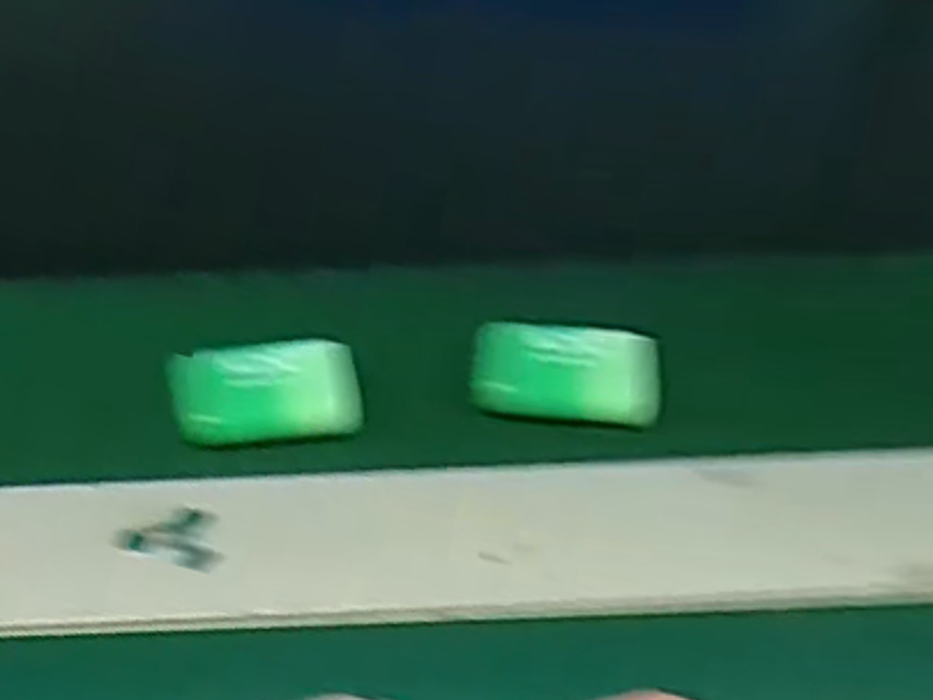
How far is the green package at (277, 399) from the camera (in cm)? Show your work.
Edges: (171, 401), (358, 383)
Physical size ~ 6.0 cm
Apparent size = sqrt((358 - 171)**2 + (401 - 383)**2) = 188 px
Focal length ~ 1290 px
Distance = focal length * physical size / apparent size = 1290 * 6.0 / 188 = 41.2 cm
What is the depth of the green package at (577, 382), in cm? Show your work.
Edges: (472, 364), (662, 382)
Physical size ~ 6.2 cm
Apparent size = sqrt((662 - 472)**2 + (382 - 364)**2) = 191 px
Distance = focal length * physical size / apparent size = 1290 * 6.2 / 191 = 41.9 cm
